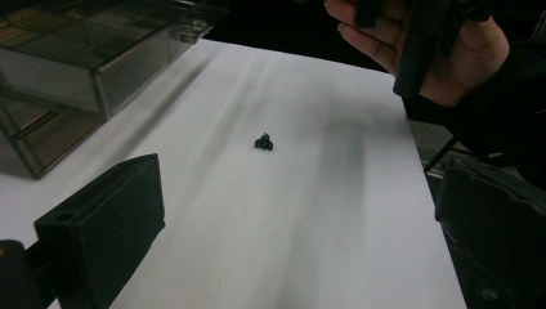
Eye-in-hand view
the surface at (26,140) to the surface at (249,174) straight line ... 15.3 cm
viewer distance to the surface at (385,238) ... 19.6 cm
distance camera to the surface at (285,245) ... 18.3 cm
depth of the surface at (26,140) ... 18.3 cm
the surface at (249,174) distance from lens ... 22.7 cm
